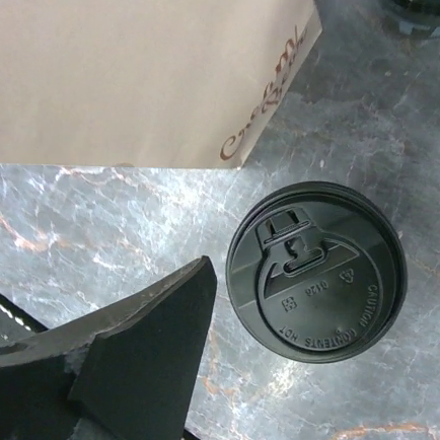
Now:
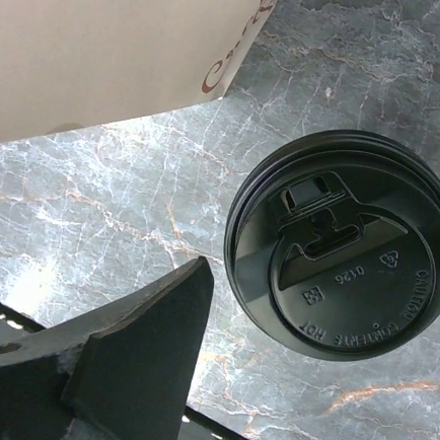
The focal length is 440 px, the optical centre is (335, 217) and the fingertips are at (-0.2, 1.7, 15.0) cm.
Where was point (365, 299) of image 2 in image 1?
[329, 308]
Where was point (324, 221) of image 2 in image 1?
[297, 245]
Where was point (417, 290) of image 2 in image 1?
[369, 302]
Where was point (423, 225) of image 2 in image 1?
[370, 249]
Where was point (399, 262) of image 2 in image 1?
[355, 278]
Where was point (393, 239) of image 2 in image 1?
[349, 260]
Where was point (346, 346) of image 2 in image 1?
[315, 348]
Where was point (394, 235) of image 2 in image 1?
[350, 257]
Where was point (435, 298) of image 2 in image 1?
[383, 309]
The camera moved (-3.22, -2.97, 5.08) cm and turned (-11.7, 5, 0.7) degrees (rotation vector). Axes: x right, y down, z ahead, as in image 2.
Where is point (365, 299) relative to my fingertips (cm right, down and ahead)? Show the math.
In image 1: (329, 308)
Lens distortion: small
Without the rotation = (329, 308) rotated by (11.7, -5, -0.7) degrees = (291, 217)
Shift in y = 217 − 299 = -82 px
Pixels from centre = 217 − 217 = 0 px
Depth = (focal length × move down − pixels from centre × move ahead) / shift = (440 × (-2.97) − 0 × 5.08) / (-82) = (-1306.8 − 0) / (-82) = -1306.8 / (-82) = 15.9 cm
Right of the camera = (x − centre x) × depth / focal length = (365 − 335) × 15.9 / 440 = 1.1 cm
Down from the camera = (y − centre y) × depth / focal length = (299 − 217) × 15.9 / 440 = 3.0 cm
Offset = (right, down, depth) − fingertips = (1.1, 3.0, 15.9) − (-0.2, 1.7, 15.0) = (1.3, 1.3, 0.9) cm
Would closing now pinch that exact spot? maybe
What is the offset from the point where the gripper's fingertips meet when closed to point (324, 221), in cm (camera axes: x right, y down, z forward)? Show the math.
In image 1: (297, 245)
Lens distortion: small
Without the rotation = (297, 245) rotated by (11.7, -5, -0.7) degrees = (257, 155)
Shift in x = 257 − 324 = -67 px
Pixels from centre = 257 − 335 = -78 px
Depth = (focal length × move right − pixels from centre × move ahead) / shift = (440 × (-3.22) − (-78) × 5.08) / (-67) = (-1416.8 − (-396.24)) / (-67) = -1020.56 / (-67) = 15.2 cm
Right of the camera = (x − centre x) × depth / focal length = (324 − 335) × 15.2 / 440 = -0.4 cm
Down from the camera = (y − centre y) × depth / focal length = (221 − 217) × 15.2 / 440 = 0.1 cm
Offset = (right, down, depth) − fingertips = (-0.4, 0.1, 15.2) − (-0.2, 1.7, 15.0) = (-0.2, -1.6, 0.2) cm
Would closing now pinch that exact spot? maybe
